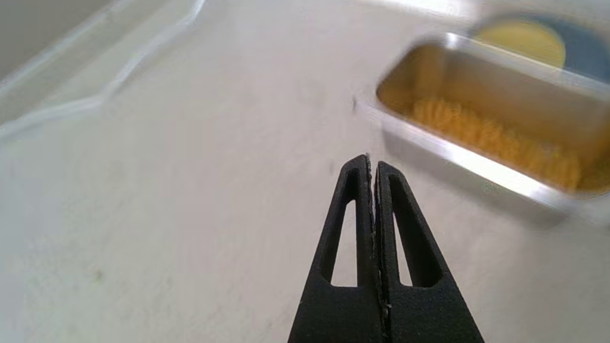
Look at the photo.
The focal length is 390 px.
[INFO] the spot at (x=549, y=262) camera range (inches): 13.5
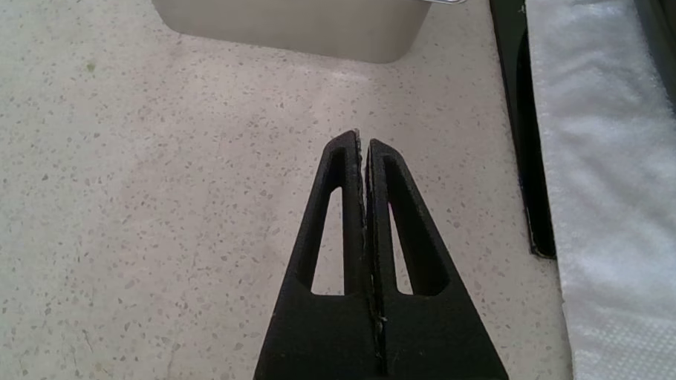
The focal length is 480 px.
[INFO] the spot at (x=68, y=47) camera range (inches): 13.4
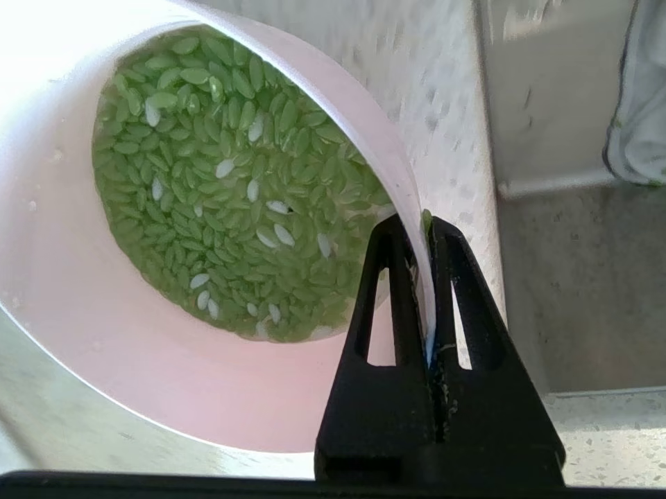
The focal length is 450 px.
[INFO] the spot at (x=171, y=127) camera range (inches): 6.4
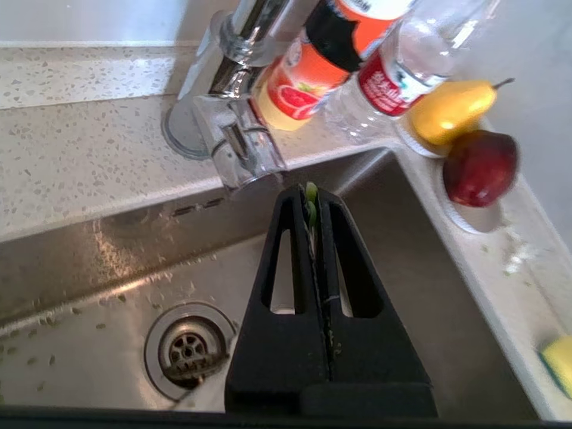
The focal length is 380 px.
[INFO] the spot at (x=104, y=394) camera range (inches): 15.6
